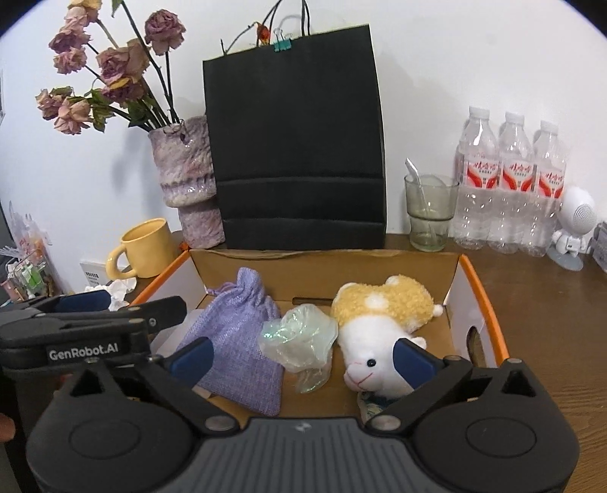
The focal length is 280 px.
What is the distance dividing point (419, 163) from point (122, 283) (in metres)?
0.53

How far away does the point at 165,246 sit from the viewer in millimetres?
448

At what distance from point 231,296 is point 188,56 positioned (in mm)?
492

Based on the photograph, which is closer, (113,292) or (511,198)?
(511,198)

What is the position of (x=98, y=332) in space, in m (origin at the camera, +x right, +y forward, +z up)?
(-0.087, 0.094, -0.025)

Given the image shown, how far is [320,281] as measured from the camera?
32.1cm

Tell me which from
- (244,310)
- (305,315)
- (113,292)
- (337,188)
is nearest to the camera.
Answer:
(305,315)

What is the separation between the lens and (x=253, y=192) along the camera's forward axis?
0.41 m

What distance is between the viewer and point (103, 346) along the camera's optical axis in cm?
9.5

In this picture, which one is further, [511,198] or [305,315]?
[511,198]

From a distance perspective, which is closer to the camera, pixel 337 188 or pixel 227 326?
pixel 227 326

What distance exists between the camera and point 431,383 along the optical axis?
0.235ft

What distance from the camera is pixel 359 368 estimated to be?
0.20 metres

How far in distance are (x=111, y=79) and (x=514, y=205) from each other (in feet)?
2.04

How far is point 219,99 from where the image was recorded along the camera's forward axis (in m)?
0.34

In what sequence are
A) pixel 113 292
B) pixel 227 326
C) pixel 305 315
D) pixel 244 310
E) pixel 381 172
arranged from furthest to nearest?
pixel 113 292 > pixel 381 172 > pixel 244 310 > pixel 227 326 > pixel 305 315

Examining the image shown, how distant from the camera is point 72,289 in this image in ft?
3.93

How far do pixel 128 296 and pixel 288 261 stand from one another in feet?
0.97

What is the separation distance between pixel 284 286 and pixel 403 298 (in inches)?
5.77

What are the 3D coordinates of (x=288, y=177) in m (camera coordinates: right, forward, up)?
(-0.021, 0.376, 0.133)

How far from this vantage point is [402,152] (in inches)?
16.11

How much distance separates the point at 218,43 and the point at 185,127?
0.19 metres

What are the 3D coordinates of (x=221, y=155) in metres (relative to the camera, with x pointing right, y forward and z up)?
(-0.124, 0.384, 0.177)
